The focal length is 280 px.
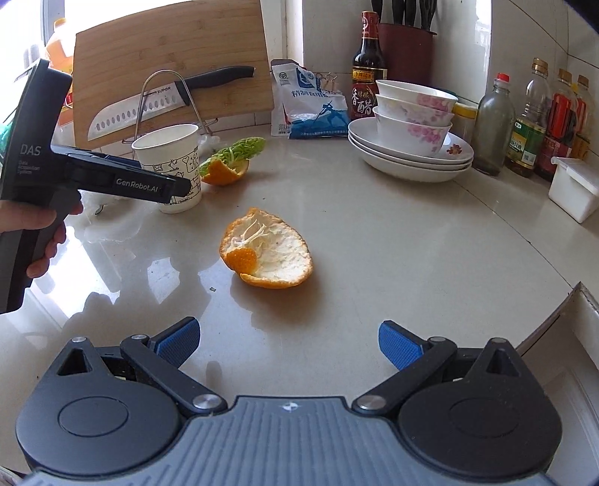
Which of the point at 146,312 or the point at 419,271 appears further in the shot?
the point at 419,271

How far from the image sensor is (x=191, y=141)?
241 millimetres

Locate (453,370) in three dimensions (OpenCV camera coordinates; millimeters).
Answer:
(53, 37, 74)

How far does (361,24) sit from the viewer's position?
0.422 m

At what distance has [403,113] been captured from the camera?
27.6cm

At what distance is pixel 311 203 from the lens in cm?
28.5

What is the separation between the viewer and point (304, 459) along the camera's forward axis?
3.9 centimetres

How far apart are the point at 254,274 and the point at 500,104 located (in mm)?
435

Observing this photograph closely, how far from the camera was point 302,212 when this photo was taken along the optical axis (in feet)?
0.893

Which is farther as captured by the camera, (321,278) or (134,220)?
(134,220)

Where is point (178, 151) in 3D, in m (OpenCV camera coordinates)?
(-0.106, -0.099, 0.234)

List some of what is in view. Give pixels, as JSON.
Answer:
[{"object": "green leafy scrap", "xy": [228, 160]}]

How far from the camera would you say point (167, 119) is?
377mm

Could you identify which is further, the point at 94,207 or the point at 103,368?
the point at 94,207

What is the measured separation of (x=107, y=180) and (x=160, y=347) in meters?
0.125

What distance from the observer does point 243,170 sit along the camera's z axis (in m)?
0.318

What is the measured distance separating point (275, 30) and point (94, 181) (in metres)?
0.563

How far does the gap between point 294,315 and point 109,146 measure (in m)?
0.520
